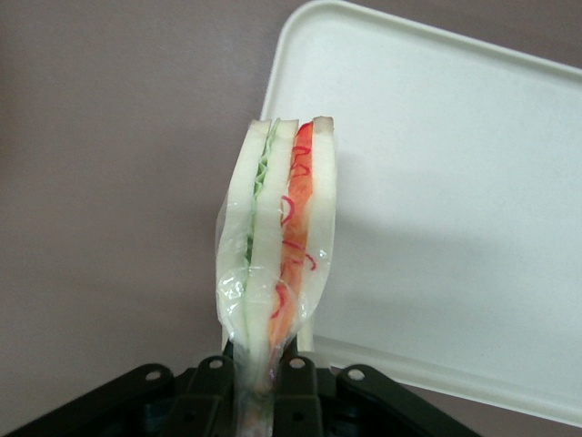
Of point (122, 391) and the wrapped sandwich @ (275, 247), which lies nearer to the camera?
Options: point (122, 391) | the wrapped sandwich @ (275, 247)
point (122, 391)
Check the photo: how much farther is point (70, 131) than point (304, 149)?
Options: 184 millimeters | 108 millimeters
108 millimeters
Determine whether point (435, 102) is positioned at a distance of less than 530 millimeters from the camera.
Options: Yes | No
Yes
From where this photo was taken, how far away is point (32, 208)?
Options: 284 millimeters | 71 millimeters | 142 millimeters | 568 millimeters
284 millimeters
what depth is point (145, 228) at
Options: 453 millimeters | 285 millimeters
285 millimeters
